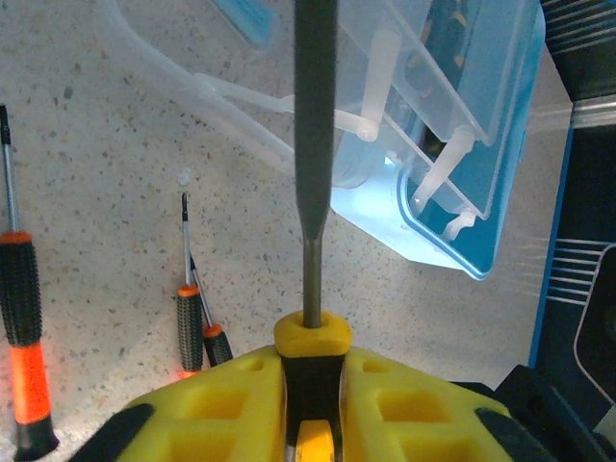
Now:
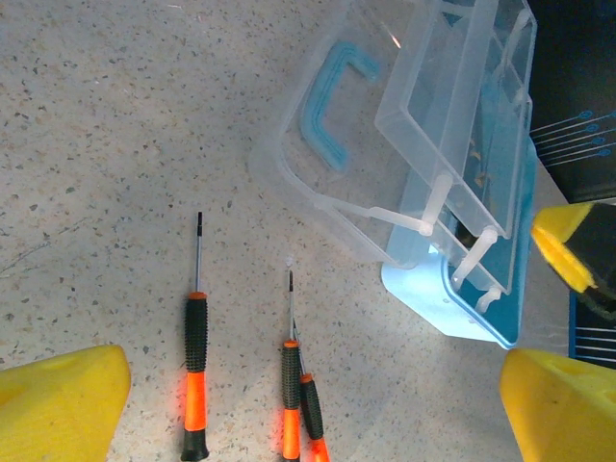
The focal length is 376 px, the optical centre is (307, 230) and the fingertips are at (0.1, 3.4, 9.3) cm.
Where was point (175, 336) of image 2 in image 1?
out of view
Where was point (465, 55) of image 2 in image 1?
out of view
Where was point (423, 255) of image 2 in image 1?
[376, 168]
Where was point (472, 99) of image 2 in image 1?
out of view
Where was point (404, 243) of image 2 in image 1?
[352, 151]
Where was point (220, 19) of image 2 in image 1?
out of view
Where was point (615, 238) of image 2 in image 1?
out of view
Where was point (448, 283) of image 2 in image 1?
[405, 206]
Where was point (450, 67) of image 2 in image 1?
out of view
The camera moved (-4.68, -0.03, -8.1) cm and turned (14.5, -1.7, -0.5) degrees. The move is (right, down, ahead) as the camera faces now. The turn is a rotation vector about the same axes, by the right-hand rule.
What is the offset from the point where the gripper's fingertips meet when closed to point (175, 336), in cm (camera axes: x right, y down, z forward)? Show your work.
Same point in image 1: out of view, so can't triangulate
Depth by eye ≈ 22.4 cm
Right of the camera = (x - centre x) * depth / focal length = (175 - 307) * 22.4 / 376 = -7.9 cm
Down from the camera = (y - centre y) * depth / focal length = (336 - 230) * 22.4 / 376 = 6.3 cm
From the fingertips = (right, down, depth) - fingertips = (-7.9, 6.3, 22.4) - (0.1, 3.4, 9.3) = (-8.0, 2.9, 13.1) cm
Is that point where the fingertips would close? no
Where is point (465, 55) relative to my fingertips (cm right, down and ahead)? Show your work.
Same point in image 1: out of view, so can't triangulate
Depth by eye ≈ 27.3 cm
Right of the camera ≈ 11.6 cm
Down from the camera ≈ -12.9 cm
From the fingertips = (right, down, depth) - fingertips = (11.6, -12.9, 27.3) - (0.1, 3.4, 9.3) = (11.5, -16.3, 18.0) cm
Is that point where the fingertips would close? no
